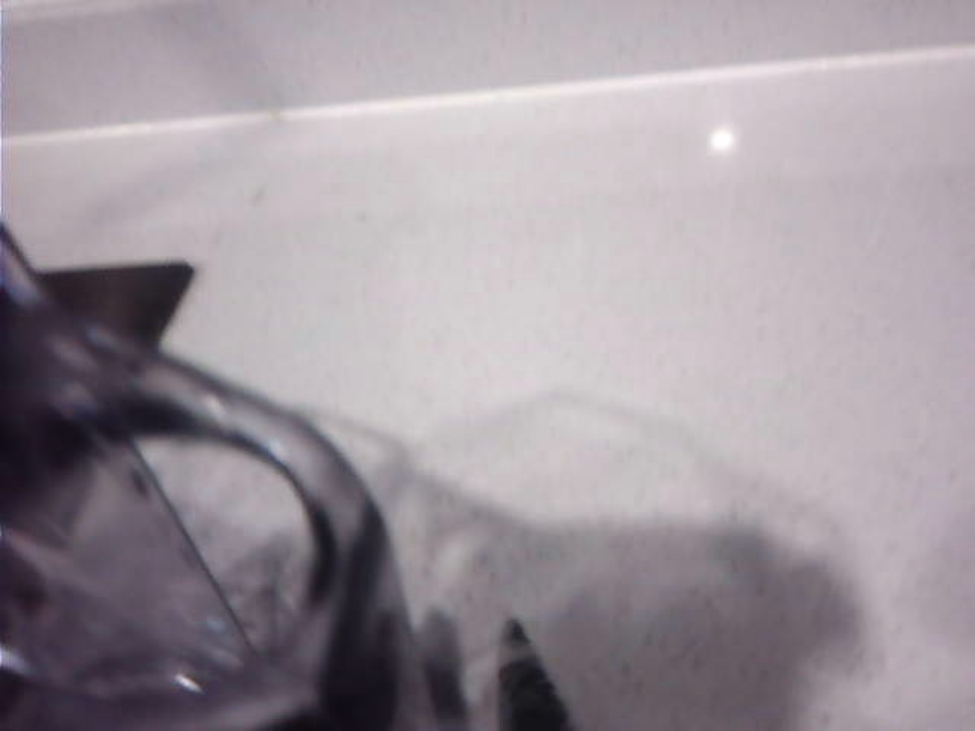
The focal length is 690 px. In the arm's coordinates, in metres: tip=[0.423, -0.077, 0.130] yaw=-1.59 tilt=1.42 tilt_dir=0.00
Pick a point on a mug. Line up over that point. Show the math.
Mug: pixel (182, 564)
Spot straight below the gripper: below the picture
Offset right in the picture: about -0.068 m
Offset up in the picture: about 0.039 m
Picture right, in the arm's axes = (cos(yaw), sin(yaw)) = (cos(-1.59), sin(-1.59)) = (-0.019, -1.000)
Picture up, in the arm's axes = (-sin(yaw), cos(yaw)) = (1.000, -0.019)
Move = offset right * picture right + offset up * picture up = -0.068 * (-0.019, -1.000) + 0.039 * (1.000, -0.019) = (0.040, 0.067) m
New position = tip + move = (0.423, -0.077) + (0.040, 0.067) = (0.463, -0.010) m
Length of the move = sqrt(0.040^2 + 0.067^2) = 0.078 m
Lined up before moving (within 0.02 m)? 0.078 >= 0.02, so no
